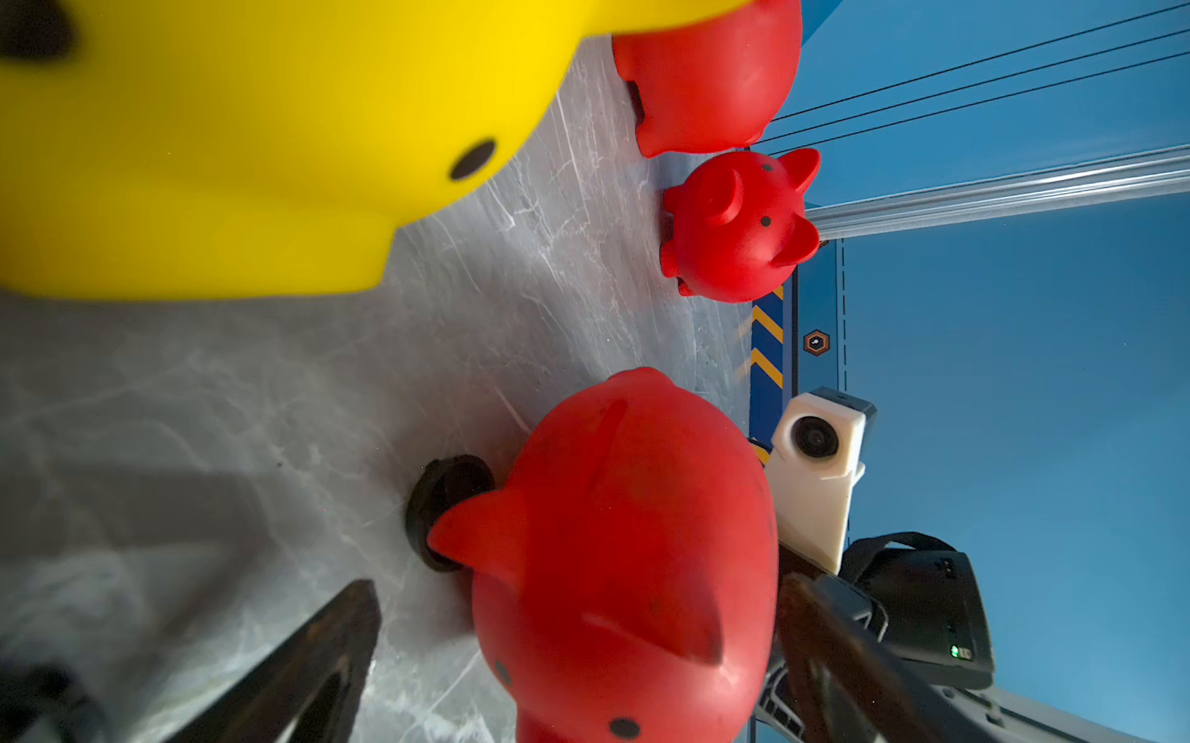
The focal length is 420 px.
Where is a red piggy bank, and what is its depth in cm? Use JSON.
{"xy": [745, 233], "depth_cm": 28.6}
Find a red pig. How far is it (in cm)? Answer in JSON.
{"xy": [617, 550], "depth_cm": 10.0}
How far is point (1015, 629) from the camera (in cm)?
59.2
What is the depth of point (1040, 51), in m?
0.476
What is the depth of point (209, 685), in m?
0.090
